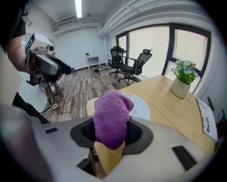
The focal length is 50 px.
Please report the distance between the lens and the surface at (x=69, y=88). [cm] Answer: 159.9 centimetres
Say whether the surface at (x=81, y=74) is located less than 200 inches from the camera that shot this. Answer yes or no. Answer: Yes
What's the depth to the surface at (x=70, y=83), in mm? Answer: 1914 millimetres
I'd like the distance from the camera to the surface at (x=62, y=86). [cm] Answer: 179.5 centimetres
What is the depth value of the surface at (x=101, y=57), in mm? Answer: 3414 millimetres
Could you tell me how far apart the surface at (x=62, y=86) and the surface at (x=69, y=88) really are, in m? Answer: 0.678 metres
